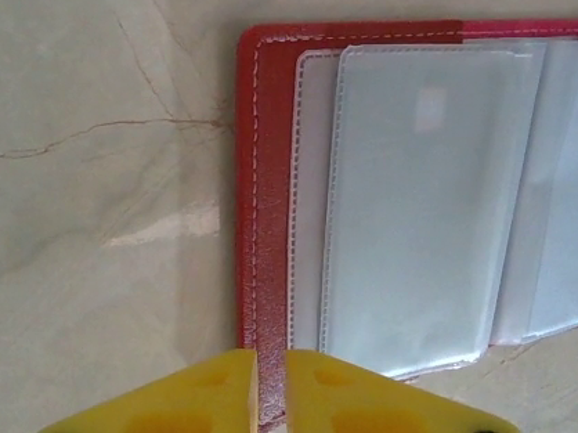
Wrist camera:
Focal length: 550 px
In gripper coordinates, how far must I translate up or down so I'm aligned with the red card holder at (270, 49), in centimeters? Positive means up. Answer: 4.6
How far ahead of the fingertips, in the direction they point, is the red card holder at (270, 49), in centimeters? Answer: 4.5
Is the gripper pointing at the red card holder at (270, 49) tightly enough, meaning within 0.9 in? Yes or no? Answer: no
